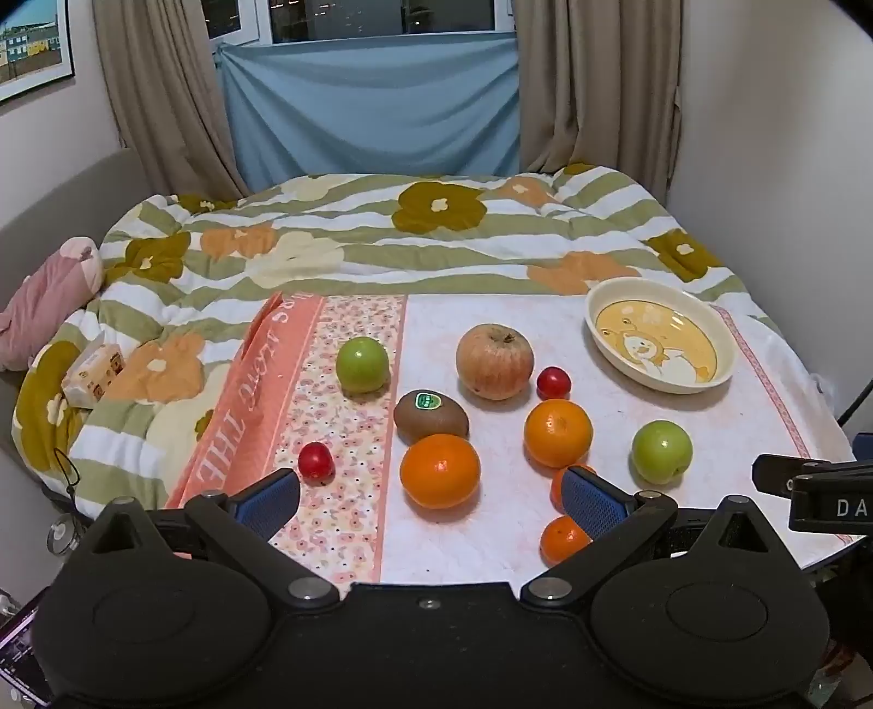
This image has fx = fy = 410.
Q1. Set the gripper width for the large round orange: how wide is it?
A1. Best guess: 6.0 centimetres.

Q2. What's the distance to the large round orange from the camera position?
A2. About 29.0 centimetres from the camera.

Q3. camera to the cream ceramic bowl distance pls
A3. Estimated at 48.0 centimetres.

